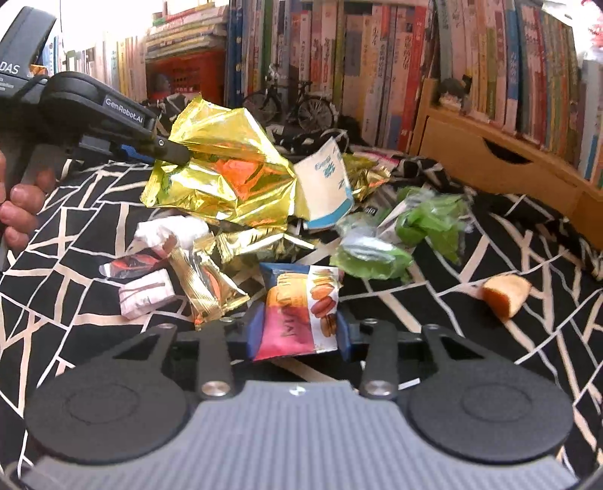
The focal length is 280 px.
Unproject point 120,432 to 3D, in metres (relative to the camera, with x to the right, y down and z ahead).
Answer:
(-0.034, 0.037, 0.036)

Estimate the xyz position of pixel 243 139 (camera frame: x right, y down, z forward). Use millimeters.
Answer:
(-47, -88, 232)

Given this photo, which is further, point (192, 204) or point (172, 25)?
point (172, 25)

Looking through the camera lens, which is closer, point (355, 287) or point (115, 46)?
point (355, 287)

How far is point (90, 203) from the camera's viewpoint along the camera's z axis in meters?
0.28

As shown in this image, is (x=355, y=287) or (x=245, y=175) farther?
(x=245, y=175)

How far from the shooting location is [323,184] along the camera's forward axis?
0.934 feet

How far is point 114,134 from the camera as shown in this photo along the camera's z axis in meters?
0.14

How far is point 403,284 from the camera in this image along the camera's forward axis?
205 mm

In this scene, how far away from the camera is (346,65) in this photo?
37.2 cm

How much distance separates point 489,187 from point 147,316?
40.2 cm

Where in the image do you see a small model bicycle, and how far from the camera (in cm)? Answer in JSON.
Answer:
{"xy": [290, 102], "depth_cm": 43.3}

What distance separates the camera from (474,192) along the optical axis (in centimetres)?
30.9

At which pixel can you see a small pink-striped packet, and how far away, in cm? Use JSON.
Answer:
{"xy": [145, 292], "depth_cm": 17.4}

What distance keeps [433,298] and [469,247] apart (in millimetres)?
86

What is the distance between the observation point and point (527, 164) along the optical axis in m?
0.26

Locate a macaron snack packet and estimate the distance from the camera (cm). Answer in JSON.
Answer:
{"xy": [298, 309], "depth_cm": 13.6}

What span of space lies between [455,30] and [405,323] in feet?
1.26

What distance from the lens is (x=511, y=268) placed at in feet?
0.71

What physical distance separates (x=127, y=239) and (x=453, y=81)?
1.402 ft
